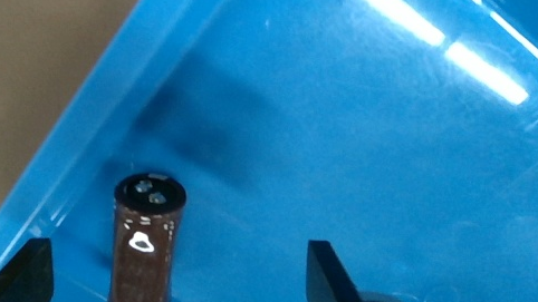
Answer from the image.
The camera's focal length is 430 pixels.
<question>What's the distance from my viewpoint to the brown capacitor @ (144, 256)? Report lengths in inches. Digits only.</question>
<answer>6.7</answer>
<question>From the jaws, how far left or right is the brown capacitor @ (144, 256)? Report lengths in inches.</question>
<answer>0.6 to the left</answer>
